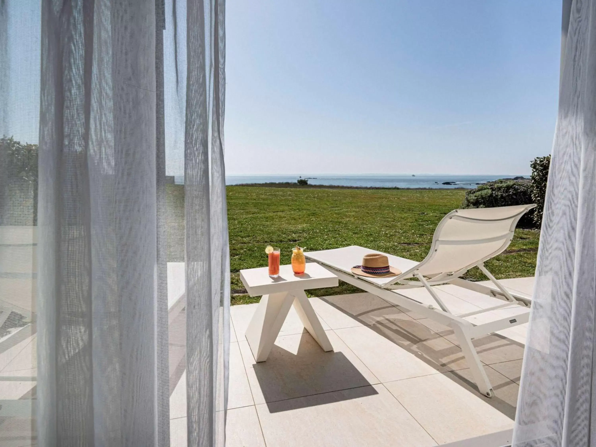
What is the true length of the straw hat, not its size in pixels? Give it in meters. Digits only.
0.33
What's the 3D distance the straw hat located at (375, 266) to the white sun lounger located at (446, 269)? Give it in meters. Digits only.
0.47
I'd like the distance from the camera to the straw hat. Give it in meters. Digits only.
3.01
